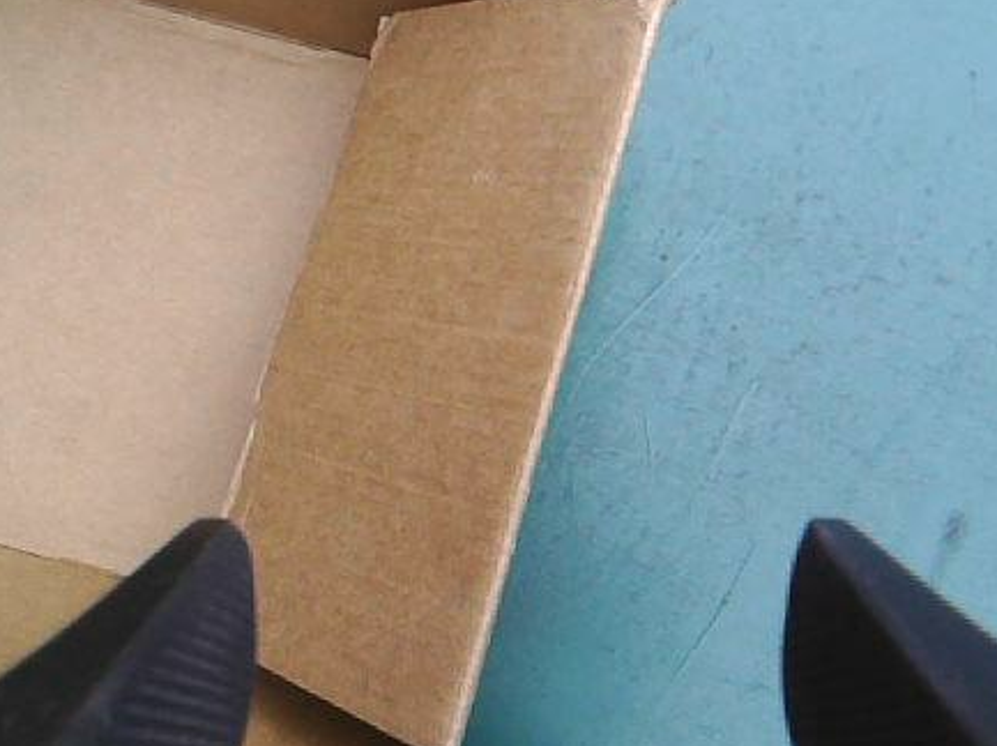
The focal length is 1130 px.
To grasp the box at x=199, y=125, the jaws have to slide left.
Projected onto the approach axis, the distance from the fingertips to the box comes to 10.2 inches.
